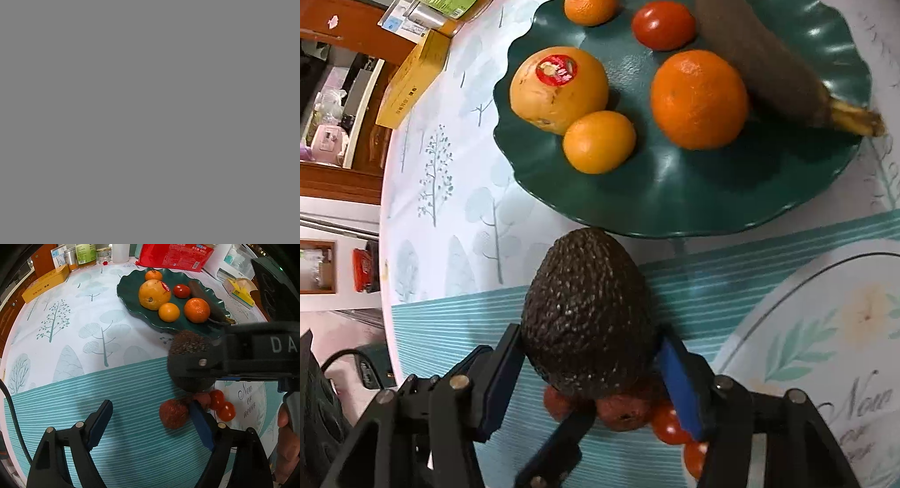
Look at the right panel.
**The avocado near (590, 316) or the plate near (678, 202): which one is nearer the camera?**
avocado

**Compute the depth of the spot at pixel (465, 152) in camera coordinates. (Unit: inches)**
8.8

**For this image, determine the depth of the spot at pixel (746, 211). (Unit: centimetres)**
9.6

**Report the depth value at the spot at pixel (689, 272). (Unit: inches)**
4.9

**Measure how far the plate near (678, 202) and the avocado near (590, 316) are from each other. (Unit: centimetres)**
6.3

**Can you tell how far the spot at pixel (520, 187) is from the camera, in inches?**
7.2

